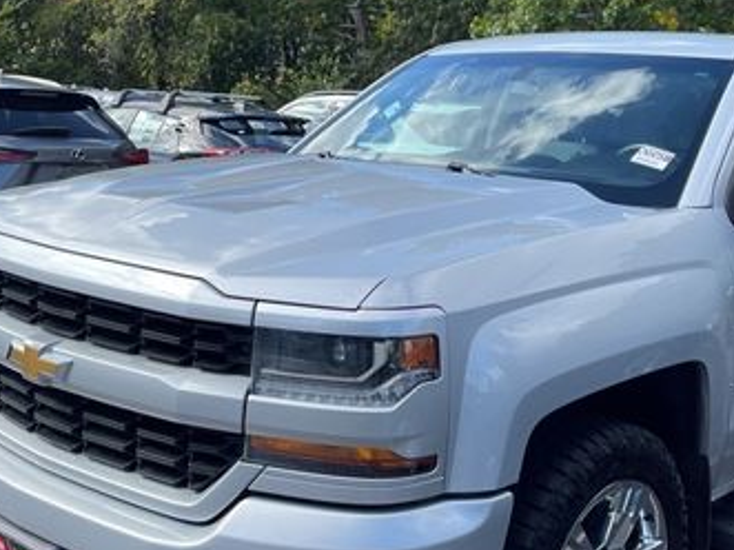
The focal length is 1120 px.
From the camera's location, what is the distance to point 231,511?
2.47m

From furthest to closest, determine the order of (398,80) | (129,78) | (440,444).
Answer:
1. (129,78)
2. (398,80)
3. (440,444)

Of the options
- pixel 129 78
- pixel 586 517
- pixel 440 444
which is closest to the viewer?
pixel 440 444

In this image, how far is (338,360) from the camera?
2.40m

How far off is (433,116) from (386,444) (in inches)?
80.0

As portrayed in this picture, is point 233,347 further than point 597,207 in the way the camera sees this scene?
No

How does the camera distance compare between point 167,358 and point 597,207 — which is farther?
point 597,207

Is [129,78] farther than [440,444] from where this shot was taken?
Yes

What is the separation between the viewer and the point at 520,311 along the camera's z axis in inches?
102

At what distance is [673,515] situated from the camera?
122 inches

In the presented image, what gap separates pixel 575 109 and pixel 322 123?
1203mm

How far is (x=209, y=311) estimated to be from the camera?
8.15 feet

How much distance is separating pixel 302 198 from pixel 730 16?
18.6 meters

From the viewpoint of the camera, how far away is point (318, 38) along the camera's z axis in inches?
1189

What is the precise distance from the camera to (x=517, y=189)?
3.30 m

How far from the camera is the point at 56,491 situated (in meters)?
2.84

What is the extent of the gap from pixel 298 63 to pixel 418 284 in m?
28.6

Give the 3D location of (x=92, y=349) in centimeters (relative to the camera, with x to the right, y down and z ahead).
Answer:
(-66, 18, 278)

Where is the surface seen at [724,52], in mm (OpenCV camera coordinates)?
(1232, -770, 3816)

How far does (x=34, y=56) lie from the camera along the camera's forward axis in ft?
97.9

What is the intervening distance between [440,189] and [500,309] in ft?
2.85

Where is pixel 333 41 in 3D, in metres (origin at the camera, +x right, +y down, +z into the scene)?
(-0.85, -6.21, 30.31)

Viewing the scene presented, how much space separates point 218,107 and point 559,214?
973 cm
